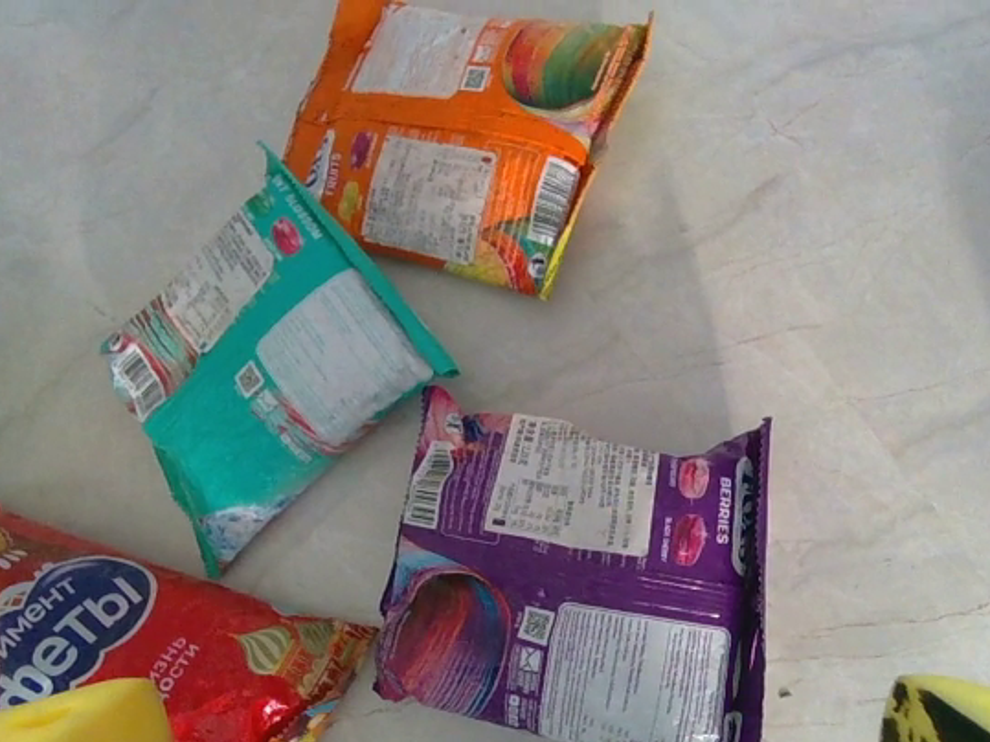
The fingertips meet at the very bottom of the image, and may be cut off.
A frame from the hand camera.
The end effector reaches the orange packet at 449,136 with its fingertips after moving 1.2 in to the left, 2.1 in up and 10.9 in forward.
Measured at the fingertips, my distance to the teal packet at 272,353 is 9.7 in.
Measured at the fingertips, my distance to the purple crinkly packet at 575,597 is 6.4 in.
